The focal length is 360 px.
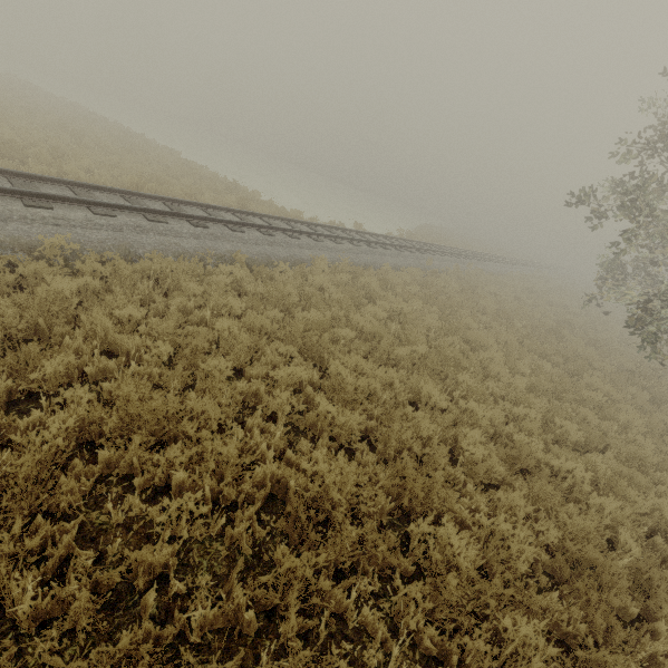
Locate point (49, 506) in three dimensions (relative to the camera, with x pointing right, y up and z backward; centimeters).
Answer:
(-259, -157, -330)

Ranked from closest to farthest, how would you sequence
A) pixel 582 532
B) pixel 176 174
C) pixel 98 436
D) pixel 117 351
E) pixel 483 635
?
pixel 483 635, pixel 98 436, pixel 582 532, pixel 117 351, pixel 176 174

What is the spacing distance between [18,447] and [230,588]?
245 cm

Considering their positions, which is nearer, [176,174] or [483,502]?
[483,502]

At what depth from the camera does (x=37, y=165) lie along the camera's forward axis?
1094cm

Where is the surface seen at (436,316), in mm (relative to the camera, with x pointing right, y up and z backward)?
(3357, 600, -11612)

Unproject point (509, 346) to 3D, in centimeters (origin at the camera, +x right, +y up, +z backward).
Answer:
(536, -36, -1087)

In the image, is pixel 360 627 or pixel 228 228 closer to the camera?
pixel 360 627

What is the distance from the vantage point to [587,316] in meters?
22.6

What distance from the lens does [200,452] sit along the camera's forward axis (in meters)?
4.08

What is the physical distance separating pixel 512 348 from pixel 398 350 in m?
4.64

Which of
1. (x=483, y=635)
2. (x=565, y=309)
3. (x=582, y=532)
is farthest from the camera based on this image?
(x=565, y=309)

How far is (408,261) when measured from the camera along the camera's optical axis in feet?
57.4

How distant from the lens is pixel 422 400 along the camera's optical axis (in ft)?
21.9

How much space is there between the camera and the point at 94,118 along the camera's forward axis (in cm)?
2376

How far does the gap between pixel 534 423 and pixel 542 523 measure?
260 centimetres

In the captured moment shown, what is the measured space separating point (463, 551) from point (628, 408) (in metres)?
8.97

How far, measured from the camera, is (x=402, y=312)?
10693 millimetres

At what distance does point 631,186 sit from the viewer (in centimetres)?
1200

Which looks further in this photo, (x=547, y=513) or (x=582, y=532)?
(x=547, y=513)

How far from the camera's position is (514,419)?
7.38 meters
